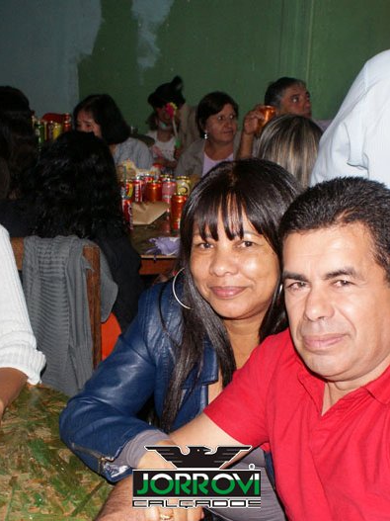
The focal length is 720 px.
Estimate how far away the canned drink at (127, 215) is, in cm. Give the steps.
Edge pixels: (127, 198), (127, 227)
Real size ~ 11.3 cm
Size in the image = 227 - 198 = 29 px
Depth = focal length * real size / size in the image = 720 * 11.3 / 29 = 280.6 cm
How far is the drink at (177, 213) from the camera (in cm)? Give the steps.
Edge pixels: (180, 194), (171, 231)
Real size ~ 15.5 cm
Size in the image = sqrt((180 - 171)**2 + (231 - 194)**2) = 38 px
Depth = focal length * real size / size in the image = 720 * 15.5 / 38 = 293.7 cm
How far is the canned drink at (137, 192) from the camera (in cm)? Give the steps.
Edge pixels: (138, 179), (137, 202)
Real size ~ 11.0 cm
Size in the image = sqrt((138 - 137)**2 + (202 - 179)**2) = 23 px
Depth = focal length * real size / size in the image = 720 * 11.0 / 23 = 344.3 cm
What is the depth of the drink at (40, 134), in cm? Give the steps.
Edge pixels: (39, 119), (39, 146)
Real size ~ 16.1 cm
Size in the image = 146 - 119 = 27 px
Depth = focal length * real size / size in the image = 720 * 16.1 / 27 = 429.3 cm
